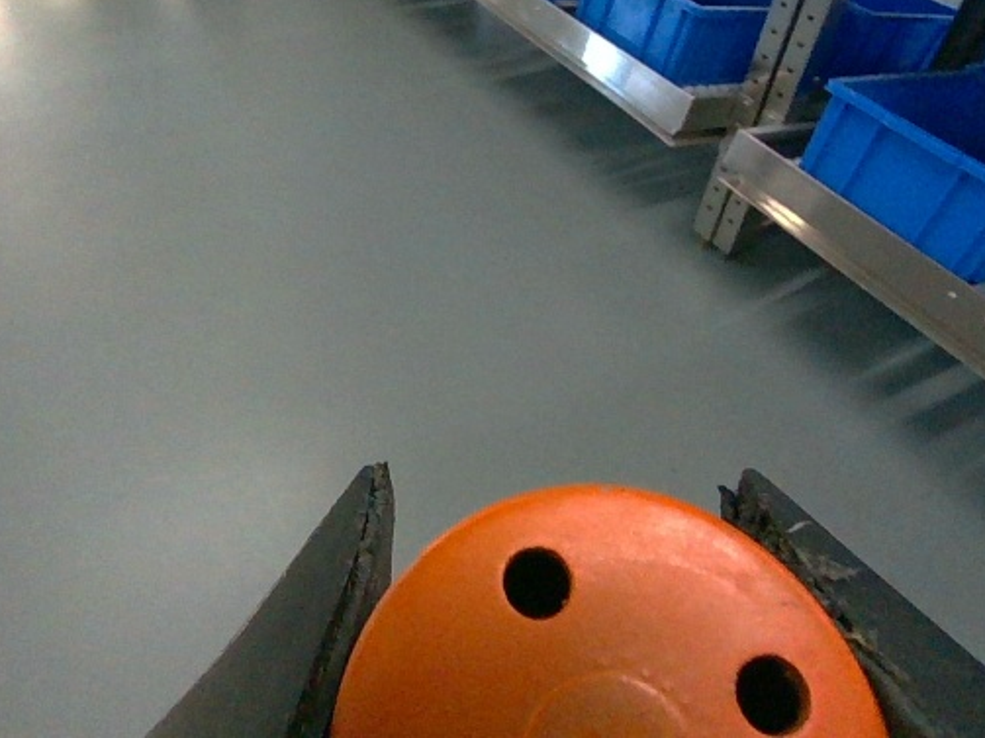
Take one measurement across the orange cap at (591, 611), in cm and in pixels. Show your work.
Real span ~ 3.9 cm
Edge pixels: (375, 611), (825, 611)
Span in pixels = 825 - 375 = 450 px
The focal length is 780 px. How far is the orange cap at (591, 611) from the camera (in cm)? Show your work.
Depth = focal length * real span / span in pixels = 780 * 3.9 / 450 = 6.8 cm
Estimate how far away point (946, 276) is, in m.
1.163
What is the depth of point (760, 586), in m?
0.067
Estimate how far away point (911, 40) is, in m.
1.870
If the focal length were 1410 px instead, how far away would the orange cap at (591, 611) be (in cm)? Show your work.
Depth = focal length * real span / span in pixels = 1410 * 3.9 / 450 = 12.2 cm
